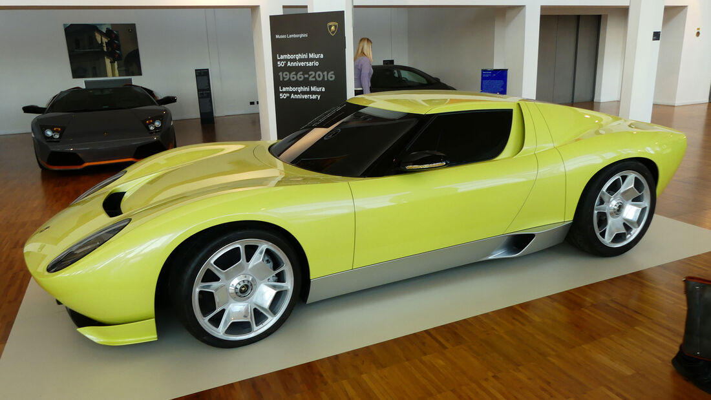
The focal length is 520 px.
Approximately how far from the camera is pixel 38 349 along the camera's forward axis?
2.64m

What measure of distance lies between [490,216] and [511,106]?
2.51 ft

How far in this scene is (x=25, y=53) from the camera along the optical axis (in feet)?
36.9

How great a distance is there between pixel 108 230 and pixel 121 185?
0.86 meters

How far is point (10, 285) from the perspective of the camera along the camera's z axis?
11.1ft

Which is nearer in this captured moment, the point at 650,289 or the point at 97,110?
the point at 650,289

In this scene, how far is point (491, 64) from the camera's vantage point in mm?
11469

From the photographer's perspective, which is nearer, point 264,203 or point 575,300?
point 264,203

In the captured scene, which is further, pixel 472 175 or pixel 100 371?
pixel 472 175

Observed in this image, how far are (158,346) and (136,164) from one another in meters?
1.53

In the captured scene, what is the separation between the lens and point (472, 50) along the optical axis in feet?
39.7

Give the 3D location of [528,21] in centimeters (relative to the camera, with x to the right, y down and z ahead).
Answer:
(321, -332, 967)

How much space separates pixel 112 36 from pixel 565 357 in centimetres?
1228

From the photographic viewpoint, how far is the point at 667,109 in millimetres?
11766

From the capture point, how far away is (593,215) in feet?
11.0

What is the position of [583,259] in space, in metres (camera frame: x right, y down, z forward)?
(1.56, 0.41, 3.56)

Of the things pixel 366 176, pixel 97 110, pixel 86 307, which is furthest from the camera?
pixel 97 110

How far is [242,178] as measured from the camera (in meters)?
2.87

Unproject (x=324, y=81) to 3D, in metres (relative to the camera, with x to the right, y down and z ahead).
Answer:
(-0.32, -1.21, 5.32)

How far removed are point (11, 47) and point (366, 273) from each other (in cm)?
1166

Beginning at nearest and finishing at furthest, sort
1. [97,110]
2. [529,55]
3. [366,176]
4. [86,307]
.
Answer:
[86,307] < [366,176] < [97,110] < [529,55]

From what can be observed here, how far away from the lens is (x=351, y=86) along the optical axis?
5816 millimetres

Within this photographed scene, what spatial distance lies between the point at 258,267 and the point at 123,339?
0.69m
